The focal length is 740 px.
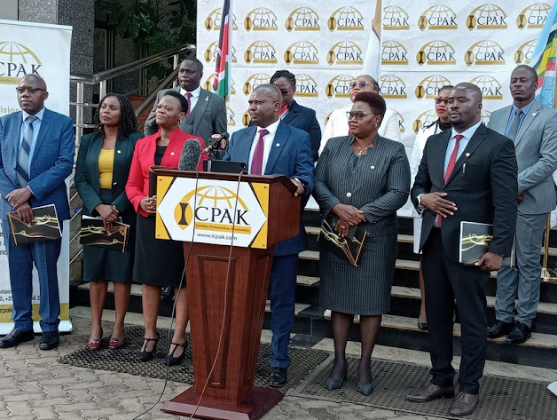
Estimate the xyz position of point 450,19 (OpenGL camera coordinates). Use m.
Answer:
(1.73, 1.92, -7.47)

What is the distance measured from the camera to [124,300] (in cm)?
581

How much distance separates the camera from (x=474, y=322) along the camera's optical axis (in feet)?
15.3

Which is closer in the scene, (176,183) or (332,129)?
(176,183)

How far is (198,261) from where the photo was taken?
14.1ft

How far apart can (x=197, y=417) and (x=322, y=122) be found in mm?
4235

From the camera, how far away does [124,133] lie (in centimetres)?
576

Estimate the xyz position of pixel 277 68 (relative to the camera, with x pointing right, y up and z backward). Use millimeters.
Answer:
(-15, 1533, -7998)

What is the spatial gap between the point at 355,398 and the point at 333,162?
1573 mm

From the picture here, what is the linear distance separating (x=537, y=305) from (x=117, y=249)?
3299 mm

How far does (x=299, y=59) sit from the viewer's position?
26.0 ft

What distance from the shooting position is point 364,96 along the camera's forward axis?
485cm

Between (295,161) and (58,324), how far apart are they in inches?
97.6

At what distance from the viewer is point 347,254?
16.1 feet

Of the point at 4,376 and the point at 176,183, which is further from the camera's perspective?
the point at 4,376

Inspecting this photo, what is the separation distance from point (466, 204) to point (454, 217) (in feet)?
0.36

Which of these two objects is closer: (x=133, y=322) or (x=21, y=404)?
(x=21, y=404)

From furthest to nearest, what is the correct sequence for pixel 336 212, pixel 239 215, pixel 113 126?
1. pixel 113 126
2. pixel 336 212
3. pixel 239 215

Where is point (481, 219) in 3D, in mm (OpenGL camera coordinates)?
(1257, -60, -4613)

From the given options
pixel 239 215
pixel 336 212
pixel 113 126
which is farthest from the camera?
pixel 113 126

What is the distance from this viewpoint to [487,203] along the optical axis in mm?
4620

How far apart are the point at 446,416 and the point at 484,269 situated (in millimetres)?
938

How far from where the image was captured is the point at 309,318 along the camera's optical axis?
6.17 meters
